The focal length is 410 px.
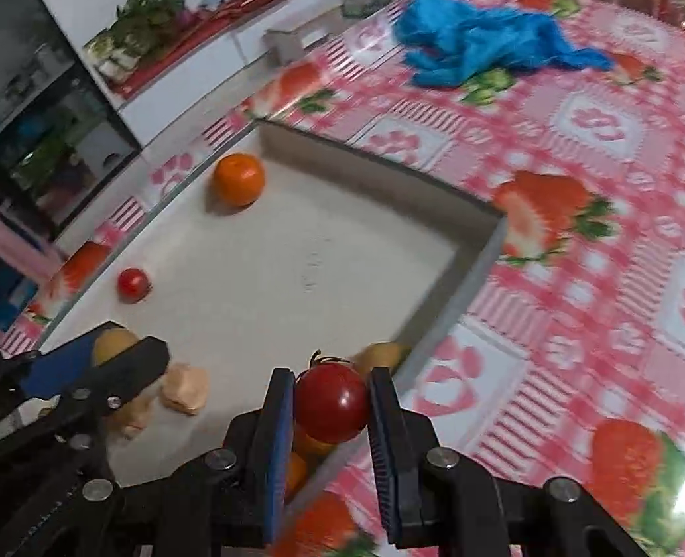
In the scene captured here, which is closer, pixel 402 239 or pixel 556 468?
pixel 556 468

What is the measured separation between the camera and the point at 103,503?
0.060m

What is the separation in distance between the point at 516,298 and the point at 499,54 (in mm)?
238

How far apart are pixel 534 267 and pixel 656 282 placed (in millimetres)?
80

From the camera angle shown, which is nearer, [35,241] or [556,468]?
[556,468]

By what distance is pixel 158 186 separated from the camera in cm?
29.2

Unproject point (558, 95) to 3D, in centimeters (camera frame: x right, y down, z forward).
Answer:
(18.7, -15.7, 29.0)

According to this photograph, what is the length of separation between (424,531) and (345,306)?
0.165 meters

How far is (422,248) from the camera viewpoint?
235 millimetres

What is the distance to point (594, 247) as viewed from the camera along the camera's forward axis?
0.211 meters

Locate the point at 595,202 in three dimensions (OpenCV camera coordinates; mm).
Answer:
(166, -49, 227)

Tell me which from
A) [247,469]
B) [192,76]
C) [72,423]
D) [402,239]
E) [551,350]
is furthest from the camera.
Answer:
[192,76]

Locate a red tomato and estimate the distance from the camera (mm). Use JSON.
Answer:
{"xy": [332, 402], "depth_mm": 110}

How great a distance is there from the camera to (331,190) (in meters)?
0.277

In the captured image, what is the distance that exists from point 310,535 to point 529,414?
0.120m

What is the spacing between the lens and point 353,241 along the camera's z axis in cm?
24.9

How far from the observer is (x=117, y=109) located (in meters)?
1.196

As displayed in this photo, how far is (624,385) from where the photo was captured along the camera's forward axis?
0.166m
